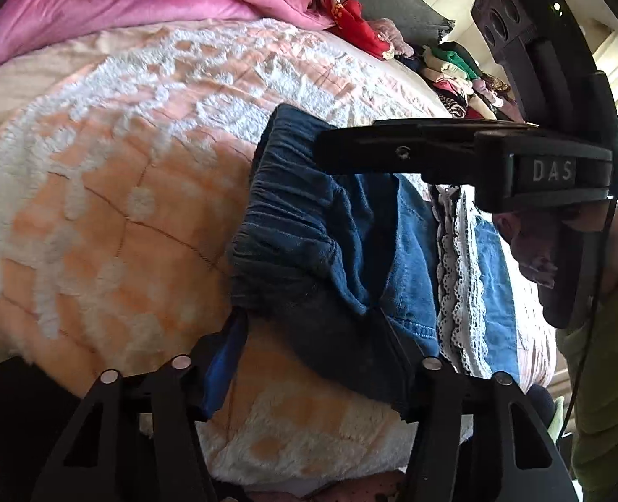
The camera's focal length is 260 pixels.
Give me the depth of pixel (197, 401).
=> 6.1 centimetres
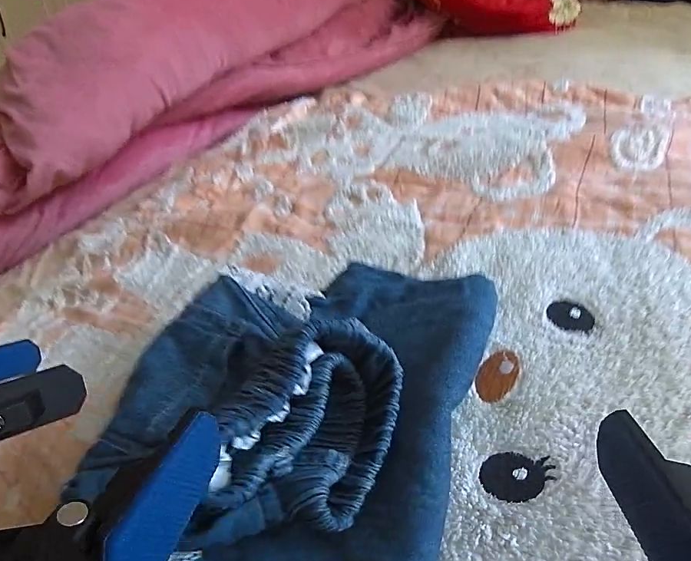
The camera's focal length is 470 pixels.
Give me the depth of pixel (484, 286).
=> 26.1 centimetres
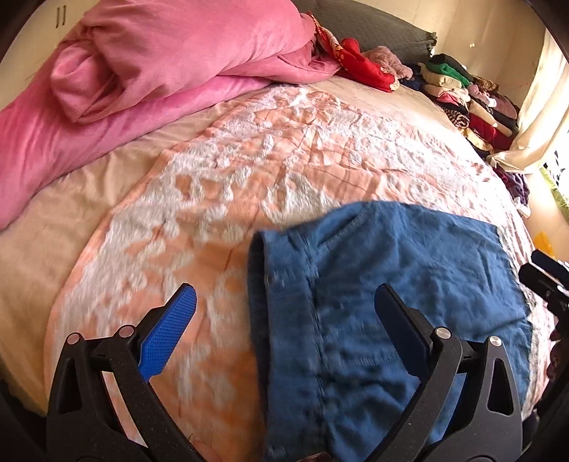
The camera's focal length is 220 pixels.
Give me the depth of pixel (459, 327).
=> 15.3 centimetres
